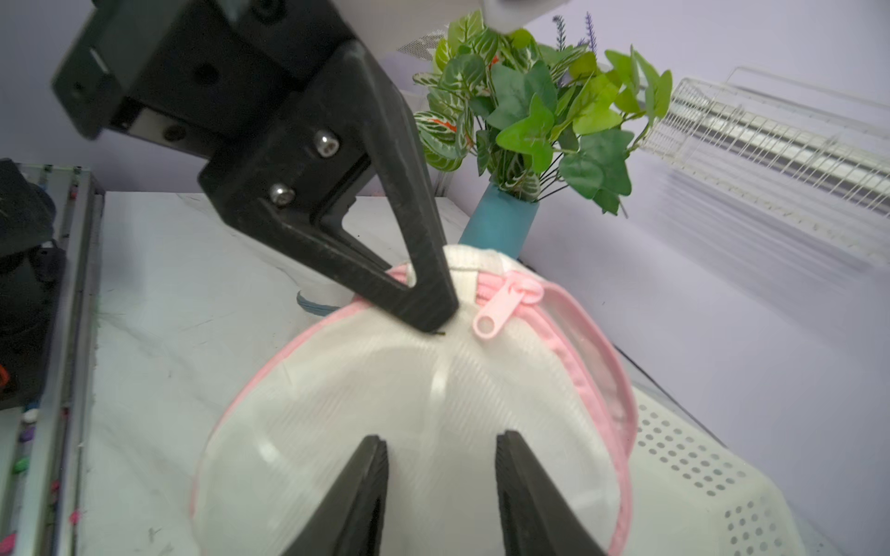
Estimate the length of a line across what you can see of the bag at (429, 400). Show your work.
Real span ≈ 14.3 cm
Endpoints: (234, 400), (633, 400)
Span in pixels = 633 − 234 = 399 px
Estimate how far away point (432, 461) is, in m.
0.10
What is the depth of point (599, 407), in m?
0.10
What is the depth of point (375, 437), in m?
0.09
